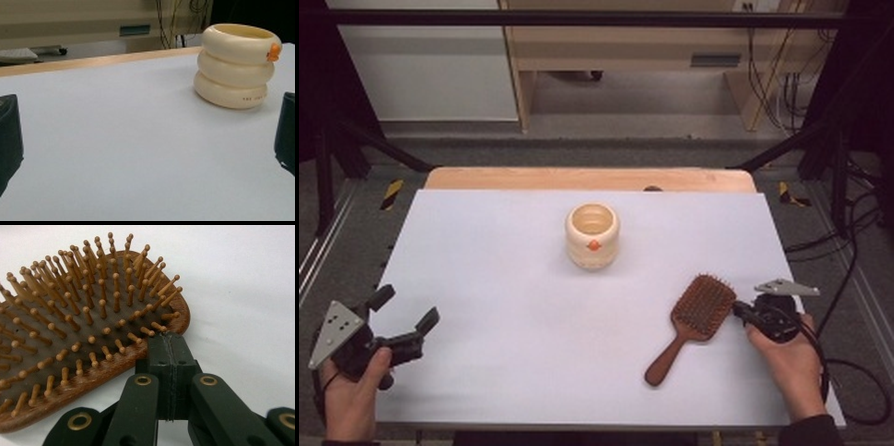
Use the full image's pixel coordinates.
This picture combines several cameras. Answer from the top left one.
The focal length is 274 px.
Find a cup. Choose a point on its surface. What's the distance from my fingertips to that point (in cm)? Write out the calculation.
Where the fingertips would meet: pixel (143, 106), depth ≈ 11.4 cm
Cup: pixel (237, 65), depth ≈ 34.5 cm
Forward = object depth - fingertip depth = 34.5 - 11.4 = 23.1 cm
Right of the fingertips ≈ 14.0 cm
Down from the fingertips ≈ -3.6 cm
Distance = sqrt(forward^2 + right^2 + down^2) = sqrt(23.1^2 + 14.0^2 + (-3.6)^2) = 27.3 cm
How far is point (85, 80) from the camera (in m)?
0.434
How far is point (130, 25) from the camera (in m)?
1.668
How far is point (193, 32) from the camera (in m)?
1.892
